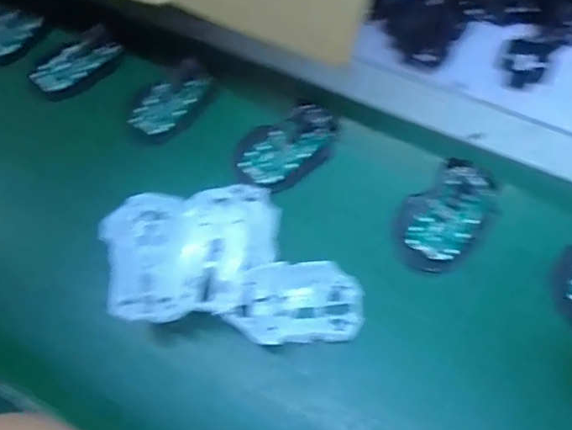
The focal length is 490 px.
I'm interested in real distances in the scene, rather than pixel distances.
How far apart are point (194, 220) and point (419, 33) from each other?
0.338 metres

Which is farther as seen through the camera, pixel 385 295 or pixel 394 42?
pixel 394 42

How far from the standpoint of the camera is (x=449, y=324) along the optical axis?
1.419ft

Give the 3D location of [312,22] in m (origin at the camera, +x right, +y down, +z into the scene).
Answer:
(0.018, -0.130, 0.333)

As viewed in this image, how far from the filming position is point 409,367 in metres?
0.428

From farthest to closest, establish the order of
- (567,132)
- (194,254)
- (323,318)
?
(567,132)
(323,318)
(194,254)

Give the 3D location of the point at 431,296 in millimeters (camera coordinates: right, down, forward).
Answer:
(131, 73, 440)

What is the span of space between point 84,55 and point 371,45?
32.2cm

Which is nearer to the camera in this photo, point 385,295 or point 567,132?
point 385,295

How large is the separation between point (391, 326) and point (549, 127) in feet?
0.895

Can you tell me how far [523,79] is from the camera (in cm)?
53.1

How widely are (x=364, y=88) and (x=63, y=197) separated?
30.94 inches

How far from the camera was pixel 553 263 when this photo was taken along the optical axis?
0.434 metres

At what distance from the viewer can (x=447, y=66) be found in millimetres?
535

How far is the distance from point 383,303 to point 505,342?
0.353 ft

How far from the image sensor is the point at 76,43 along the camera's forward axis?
0.572 metres

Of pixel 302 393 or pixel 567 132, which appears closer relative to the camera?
pixel 302 393

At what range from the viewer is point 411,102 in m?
0.527

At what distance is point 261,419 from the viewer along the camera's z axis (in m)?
0.400

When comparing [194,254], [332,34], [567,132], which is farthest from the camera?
[567,132]

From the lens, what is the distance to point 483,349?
16.71 inches

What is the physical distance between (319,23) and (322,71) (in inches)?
6.95

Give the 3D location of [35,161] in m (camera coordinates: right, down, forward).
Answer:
(-0.491, -0.104, 0.965)
